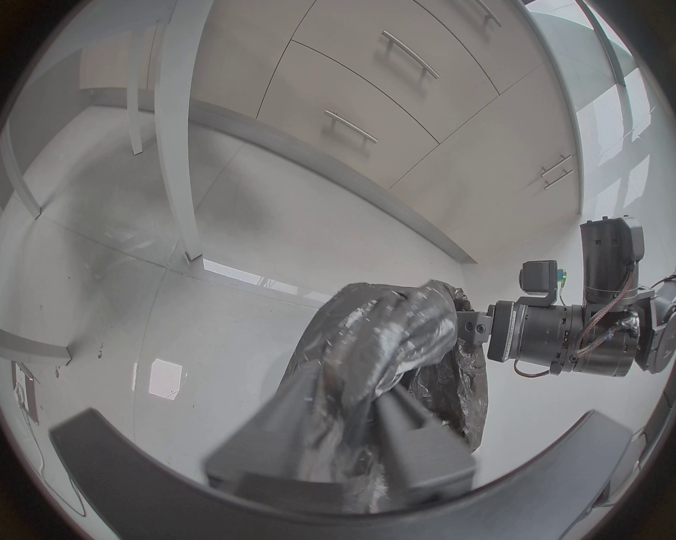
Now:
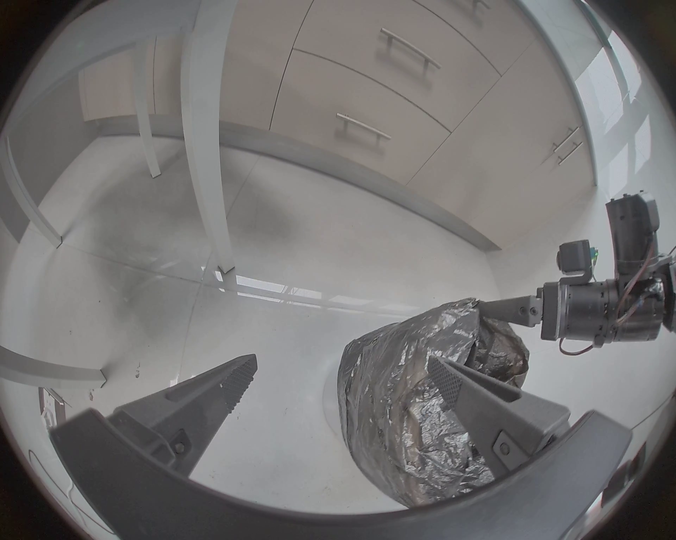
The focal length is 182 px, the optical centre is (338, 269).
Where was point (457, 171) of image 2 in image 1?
[441, 182]
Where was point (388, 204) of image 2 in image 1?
[368, 206]
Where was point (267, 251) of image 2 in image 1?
[237, 241]
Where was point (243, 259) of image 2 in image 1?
[211, 246]
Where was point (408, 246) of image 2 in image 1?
[383, 250]
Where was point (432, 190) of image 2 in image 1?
[413, 198]
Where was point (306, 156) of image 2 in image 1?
[291, 149]
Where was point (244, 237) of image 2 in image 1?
[215, 225]
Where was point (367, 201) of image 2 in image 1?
[347, 201]
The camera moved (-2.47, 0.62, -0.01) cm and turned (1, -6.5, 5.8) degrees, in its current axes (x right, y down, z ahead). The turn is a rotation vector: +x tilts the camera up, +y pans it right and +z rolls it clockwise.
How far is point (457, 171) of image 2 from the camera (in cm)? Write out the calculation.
Same point in image 1: (441, 182)
Lens distortion: too large to triangulate
Depth: about 49.0 cm
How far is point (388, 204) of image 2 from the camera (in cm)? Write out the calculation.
Same point in image 1: (368, 206)
Lens distortion: small
Corrected for the turn = (368, 206) rotated by (-1, 6.5, -5.8) degrees = (383, 204)
Parallax in x = 383 - 388 = -5 px, too small to triangulate
Depth: about 67.7 cm
